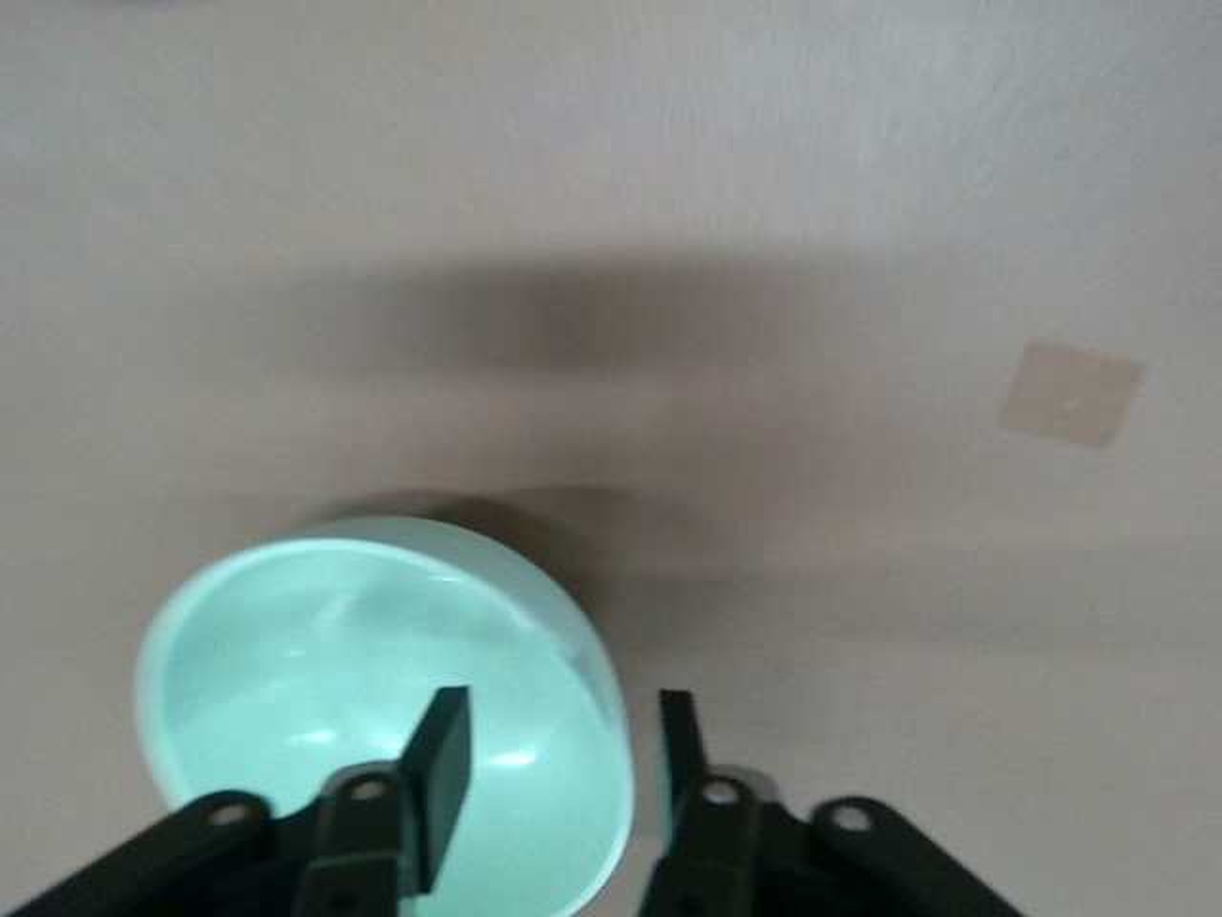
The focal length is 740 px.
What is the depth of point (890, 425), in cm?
19.6
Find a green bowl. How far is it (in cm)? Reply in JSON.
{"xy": [294, 663], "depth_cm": 22.1}
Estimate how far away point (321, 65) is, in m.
0.183
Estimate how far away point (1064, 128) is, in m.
0.167
